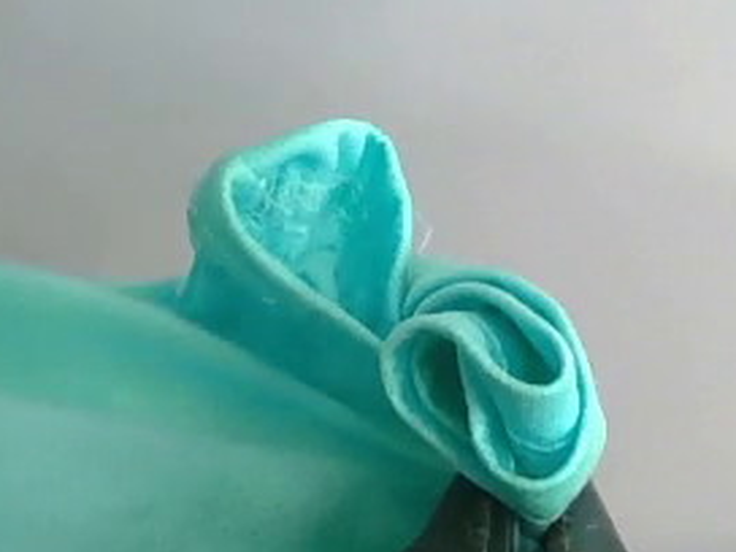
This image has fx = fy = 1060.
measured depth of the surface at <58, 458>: 163 mm
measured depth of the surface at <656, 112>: 455 mm
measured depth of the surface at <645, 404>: 615 mm
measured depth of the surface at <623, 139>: 468 mm
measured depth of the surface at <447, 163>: 492 mm
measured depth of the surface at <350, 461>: 148 mm
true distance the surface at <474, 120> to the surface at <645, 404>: 236 mm
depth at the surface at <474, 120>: 471 mm
